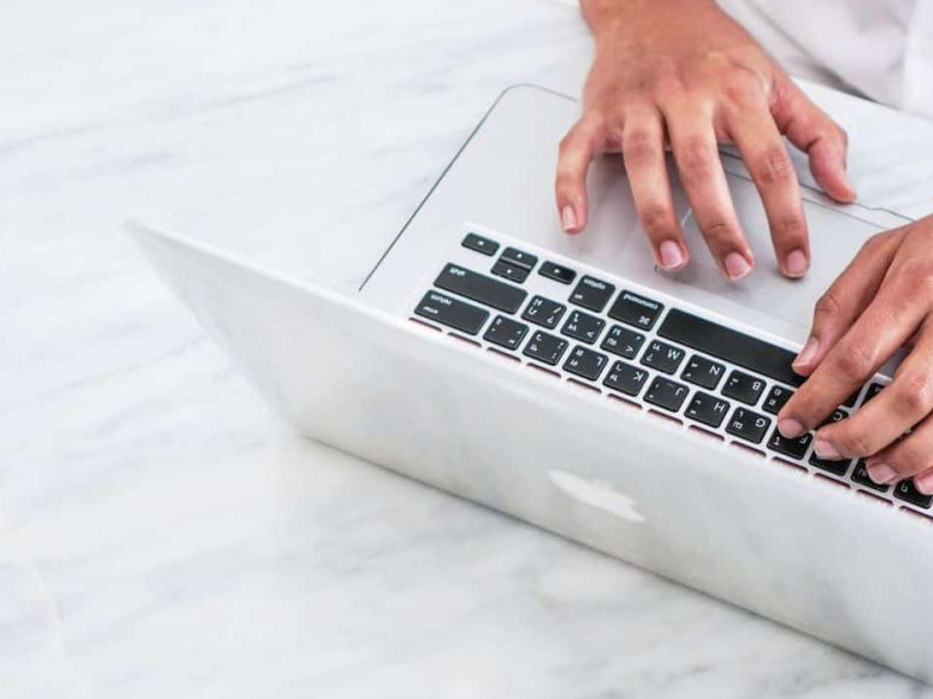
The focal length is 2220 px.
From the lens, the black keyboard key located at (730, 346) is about 0.877 m away.
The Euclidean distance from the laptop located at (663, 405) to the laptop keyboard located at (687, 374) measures 0.017 m.
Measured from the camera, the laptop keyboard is 0.868 m away.
